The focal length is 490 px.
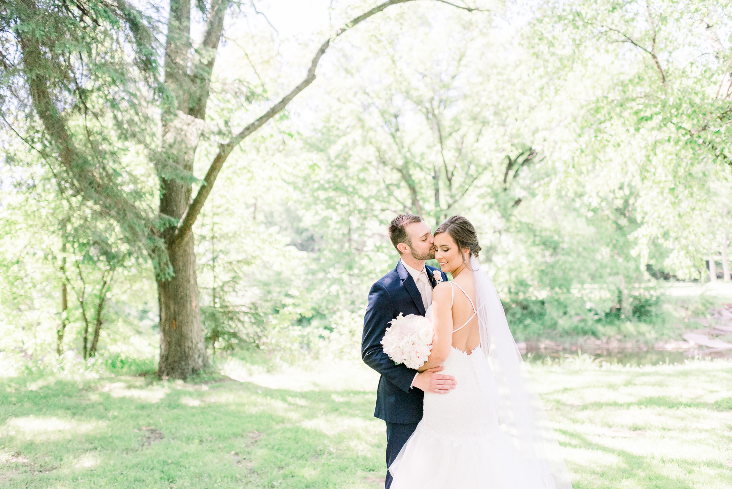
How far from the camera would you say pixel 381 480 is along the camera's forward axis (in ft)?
14.4

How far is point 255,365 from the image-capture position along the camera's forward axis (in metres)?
9.93

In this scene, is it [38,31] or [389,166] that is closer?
[38,31]

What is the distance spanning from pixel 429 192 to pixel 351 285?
4.37 metres

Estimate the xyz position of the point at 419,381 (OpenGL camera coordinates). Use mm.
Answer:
(324, -823, -2947)

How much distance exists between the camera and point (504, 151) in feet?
47.3

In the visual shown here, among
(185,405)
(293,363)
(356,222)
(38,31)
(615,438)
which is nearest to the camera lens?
(38,31)

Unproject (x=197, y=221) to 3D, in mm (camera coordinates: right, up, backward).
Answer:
(-3667, 504, -10656)

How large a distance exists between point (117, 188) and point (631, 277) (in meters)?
19.5

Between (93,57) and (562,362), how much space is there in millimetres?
12905

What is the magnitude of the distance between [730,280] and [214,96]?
37.9m

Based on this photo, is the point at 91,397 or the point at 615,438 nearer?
the point at 615,438

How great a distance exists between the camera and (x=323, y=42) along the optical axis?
8148 millimetres

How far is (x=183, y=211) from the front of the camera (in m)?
8.09

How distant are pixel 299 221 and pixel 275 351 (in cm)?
1928

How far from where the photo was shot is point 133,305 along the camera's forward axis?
1055 centimetres

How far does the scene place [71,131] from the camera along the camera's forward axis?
5.70 metres

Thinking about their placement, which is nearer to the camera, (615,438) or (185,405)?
(615,438)

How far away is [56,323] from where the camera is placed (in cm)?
1000

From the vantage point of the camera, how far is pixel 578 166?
770 centimetres

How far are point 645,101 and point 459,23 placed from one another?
372 inches

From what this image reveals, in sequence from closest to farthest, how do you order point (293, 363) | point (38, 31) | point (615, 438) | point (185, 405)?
point (38, 31) < point (615, 438) < point (185, 405) < point (293, 363)

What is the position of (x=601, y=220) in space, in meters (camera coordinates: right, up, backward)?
(9.30, 0.93, -19.31)
